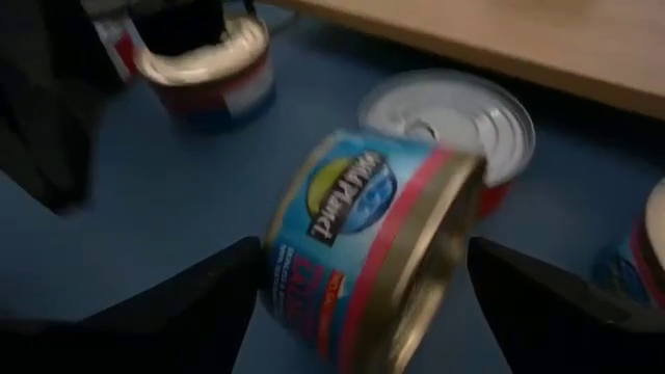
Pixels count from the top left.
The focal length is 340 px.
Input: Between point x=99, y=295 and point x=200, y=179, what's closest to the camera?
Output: point x=99, y=295
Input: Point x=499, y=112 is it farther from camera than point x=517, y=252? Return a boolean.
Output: true
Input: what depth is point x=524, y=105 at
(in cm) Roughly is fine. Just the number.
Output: 23
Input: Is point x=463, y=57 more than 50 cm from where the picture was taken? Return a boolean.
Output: false
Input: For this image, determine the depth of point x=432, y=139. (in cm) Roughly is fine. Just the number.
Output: 18
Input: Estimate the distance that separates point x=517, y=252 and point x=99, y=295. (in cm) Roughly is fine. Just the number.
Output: 19
